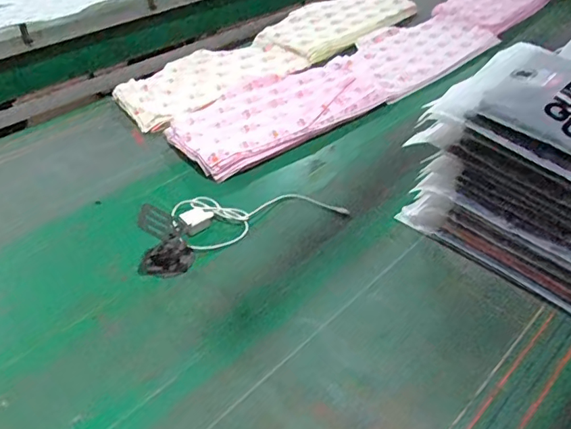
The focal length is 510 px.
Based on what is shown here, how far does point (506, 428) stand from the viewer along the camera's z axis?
2.144 ft

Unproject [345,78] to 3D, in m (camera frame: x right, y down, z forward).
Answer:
(0.144, -0.324, 1.209)

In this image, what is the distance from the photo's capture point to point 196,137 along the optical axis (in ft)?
3.481

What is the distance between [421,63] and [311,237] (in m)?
0.783

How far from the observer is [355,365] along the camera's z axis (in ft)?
2.243

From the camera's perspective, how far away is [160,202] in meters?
0.971

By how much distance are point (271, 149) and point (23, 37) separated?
1104 mm

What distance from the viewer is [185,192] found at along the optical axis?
99.9 cm

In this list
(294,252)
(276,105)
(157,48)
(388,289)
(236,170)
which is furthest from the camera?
(157,48)

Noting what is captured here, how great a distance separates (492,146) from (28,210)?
32.43 inches

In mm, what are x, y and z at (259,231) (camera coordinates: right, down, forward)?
(-47, 31, 907)

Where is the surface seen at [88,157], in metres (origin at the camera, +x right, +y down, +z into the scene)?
(-0.394, -0.113, 1.027)

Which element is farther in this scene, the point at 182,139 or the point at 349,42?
the point at 349,42

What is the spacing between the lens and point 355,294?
31.21 inches

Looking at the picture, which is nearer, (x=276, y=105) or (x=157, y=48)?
(x=276, y=105)

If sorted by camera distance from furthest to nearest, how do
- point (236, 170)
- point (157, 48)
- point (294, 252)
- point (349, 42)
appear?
point (157, 48)
point (349, 42)
point (236, 170)
point (294, 252)

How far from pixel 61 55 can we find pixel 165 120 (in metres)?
0.847

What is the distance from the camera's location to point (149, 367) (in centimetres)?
71.5

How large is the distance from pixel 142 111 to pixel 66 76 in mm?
778

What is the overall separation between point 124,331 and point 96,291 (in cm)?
9.2

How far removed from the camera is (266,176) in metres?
1.042

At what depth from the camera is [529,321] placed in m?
0.721

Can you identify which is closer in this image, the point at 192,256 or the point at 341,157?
the point at 192,256
